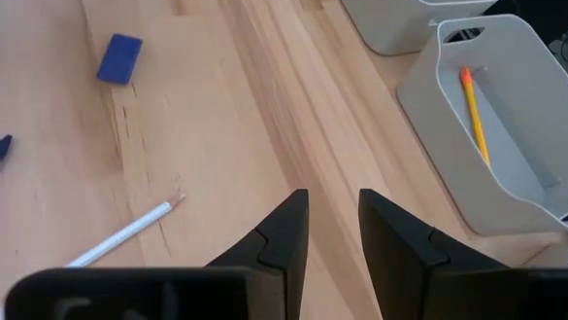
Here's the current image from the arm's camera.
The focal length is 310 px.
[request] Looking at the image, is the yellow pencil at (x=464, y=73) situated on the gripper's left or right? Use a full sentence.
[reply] The yellow pencil at (x=464, y=73) lies to the gripper's right.
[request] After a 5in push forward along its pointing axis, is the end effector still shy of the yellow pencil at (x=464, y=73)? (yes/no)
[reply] Yes.
